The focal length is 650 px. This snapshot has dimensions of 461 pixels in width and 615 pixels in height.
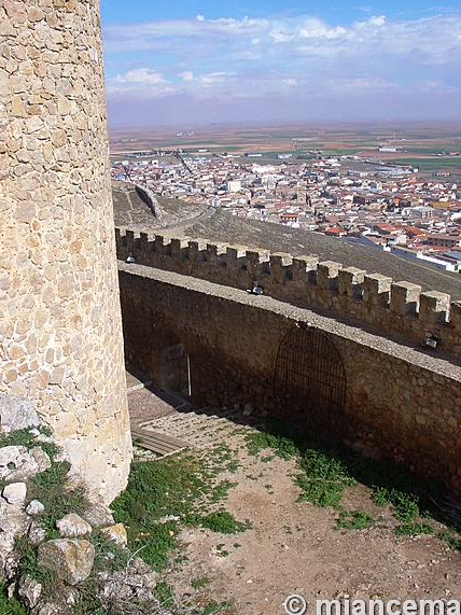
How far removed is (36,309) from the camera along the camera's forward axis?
4757mm

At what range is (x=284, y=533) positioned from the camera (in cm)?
603

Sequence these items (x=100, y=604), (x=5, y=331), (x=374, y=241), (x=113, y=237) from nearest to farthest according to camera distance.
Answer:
(x=100, y=604)
(x=5, y=331)
(x=113, y=237)
(x=374, y=241)

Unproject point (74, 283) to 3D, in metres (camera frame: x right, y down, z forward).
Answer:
(-1.20, -0.18, 5.02)

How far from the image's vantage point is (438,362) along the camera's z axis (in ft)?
22.4

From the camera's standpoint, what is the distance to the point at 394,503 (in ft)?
21.6

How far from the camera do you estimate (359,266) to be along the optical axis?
13311 millimetres

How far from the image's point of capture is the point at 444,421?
6612mm

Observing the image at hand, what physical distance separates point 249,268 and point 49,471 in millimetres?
5408

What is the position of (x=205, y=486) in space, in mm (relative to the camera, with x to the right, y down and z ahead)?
(-266, 1877, 6840)

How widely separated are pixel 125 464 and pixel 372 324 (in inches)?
136

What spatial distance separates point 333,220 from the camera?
4091 centimetres

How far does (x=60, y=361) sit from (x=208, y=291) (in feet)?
15.1

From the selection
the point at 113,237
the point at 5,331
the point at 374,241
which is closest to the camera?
the point at 5,331

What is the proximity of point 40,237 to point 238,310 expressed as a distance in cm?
456

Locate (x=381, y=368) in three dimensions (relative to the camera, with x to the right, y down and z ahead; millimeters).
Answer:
(1674, 679, 7207)

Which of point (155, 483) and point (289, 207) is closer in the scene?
point (155, 483)

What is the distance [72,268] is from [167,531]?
257 centimetres

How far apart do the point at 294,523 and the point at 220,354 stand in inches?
142

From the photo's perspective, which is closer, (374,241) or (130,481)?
(130,481)

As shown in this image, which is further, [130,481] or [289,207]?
[289,207]

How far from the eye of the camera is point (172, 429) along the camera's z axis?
28.0ft

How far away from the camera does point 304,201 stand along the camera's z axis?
55249 millimetres
